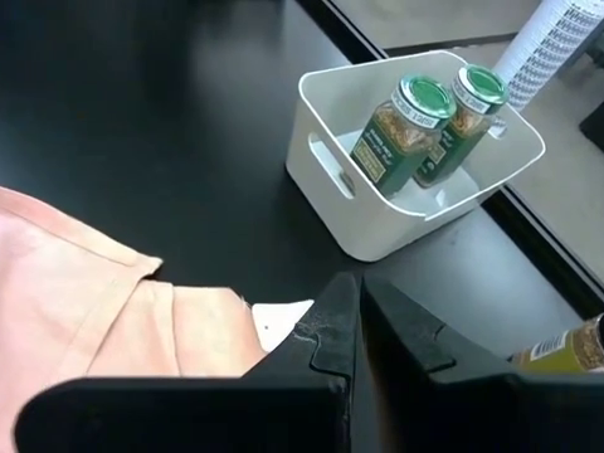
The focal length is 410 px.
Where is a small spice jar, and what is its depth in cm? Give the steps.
Location: (408, 121)
Endpoints: (374, 111), (427, 151)
Apparent size = sqrt((427 - 374)**2 + (151 - 111)**2) = 66 px
Actual size ~ 5.0 cm
Distance from the camera = focal length * actual size / apparent size = 410 * 5.0 / 66 = 31.1 cm
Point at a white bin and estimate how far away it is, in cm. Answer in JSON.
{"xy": [374, 224], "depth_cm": 28.0}
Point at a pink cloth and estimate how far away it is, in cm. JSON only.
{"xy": [47, 312], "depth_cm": 22.0}
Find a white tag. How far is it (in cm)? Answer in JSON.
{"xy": [276, 316], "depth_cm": 27.5}
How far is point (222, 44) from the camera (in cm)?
42.4
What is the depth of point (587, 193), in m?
2.007
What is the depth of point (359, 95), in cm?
35.9
